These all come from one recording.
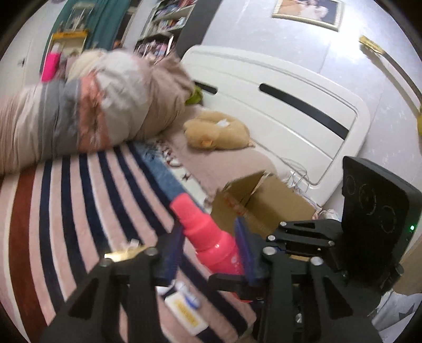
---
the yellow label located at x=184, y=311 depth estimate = 19.8 cm
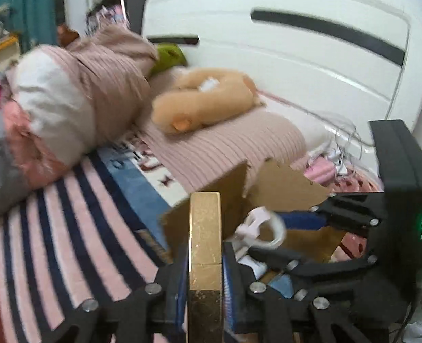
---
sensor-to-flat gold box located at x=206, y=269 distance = 9.9 cm
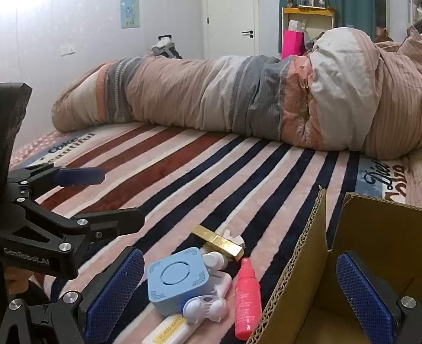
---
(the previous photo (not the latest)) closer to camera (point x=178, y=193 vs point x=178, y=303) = point x=178, y=303
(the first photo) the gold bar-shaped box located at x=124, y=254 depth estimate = 23.8 cm
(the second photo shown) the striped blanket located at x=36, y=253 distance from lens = 30.6 cm
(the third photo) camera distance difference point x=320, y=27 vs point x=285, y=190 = 167.9 cm
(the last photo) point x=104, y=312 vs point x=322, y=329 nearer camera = point x=104, y=312
